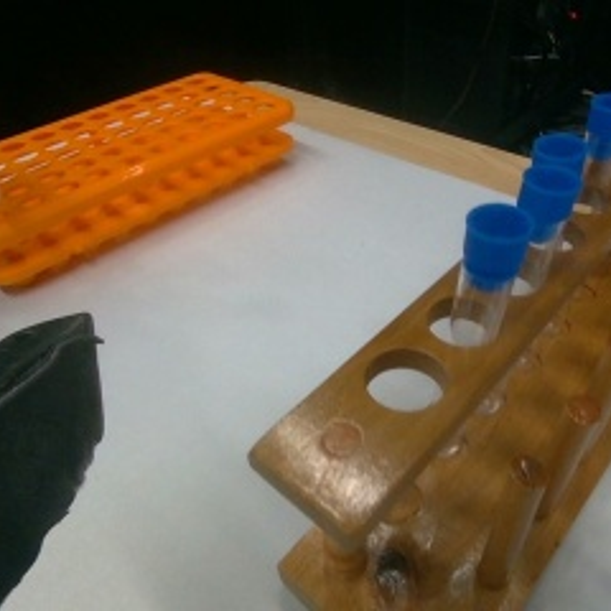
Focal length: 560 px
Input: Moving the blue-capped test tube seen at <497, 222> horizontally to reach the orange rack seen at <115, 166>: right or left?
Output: left
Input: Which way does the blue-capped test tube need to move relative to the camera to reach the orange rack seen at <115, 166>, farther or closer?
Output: farther
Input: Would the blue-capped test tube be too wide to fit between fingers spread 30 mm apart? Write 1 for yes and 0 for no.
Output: 0
